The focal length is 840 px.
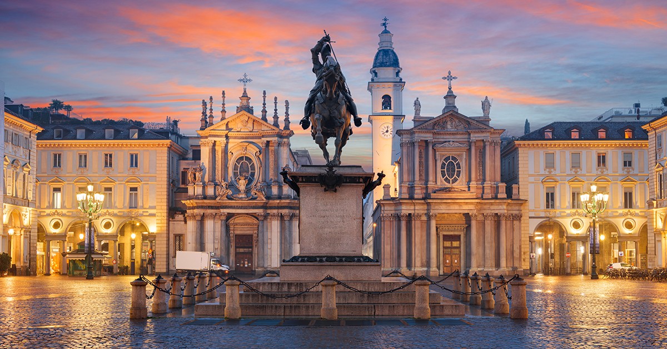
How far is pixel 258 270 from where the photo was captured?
79.6 meters

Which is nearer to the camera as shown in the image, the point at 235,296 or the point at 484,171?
the point at 235,296

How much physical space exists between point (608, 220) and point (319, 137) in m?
59.4

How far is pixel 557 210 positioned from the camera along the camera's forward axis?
7869 centimetres

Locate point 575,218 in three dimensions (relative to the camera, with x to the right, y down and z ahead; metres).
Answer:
(22.61, 4.11, 78.38)

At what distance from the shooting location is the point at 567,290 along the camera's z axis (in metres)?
42.8

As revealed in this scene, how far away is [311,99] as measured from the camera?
24.8 metres

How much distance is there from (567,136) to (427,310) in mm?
61330

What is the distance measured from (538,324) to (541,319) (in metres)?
1.70

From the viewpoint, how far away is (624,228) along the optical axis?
77438mm

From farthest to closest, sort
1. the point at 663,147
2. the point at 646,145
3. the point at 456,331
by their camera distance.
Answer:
1. the point at 646,145
2. the point at 663,147
3. the point at 456,331

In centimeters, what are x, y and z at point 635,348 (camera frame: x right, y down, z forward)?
(613, 353, 1702)

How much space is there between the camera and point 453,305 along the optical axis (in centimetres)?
2342

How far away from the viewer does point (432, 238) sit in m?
77.0

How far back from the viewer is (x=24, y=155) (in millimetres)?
71312

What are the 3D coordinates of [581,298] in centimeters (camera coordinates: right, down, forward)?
(1032, 513, 3481)

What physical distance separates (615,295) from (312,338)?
2212 cm

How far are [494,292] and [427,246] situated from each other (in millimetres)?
45547

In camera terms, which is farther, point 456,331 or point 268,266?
point 268,266

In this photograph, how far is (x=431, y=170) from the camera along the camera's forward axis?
78.8 metres

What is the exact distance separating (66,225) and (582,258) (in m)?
48.6

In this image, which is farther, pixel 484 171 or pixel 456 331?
pixel 484 171

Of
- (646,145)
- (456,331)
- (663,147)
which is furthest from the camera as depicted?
(646,145)
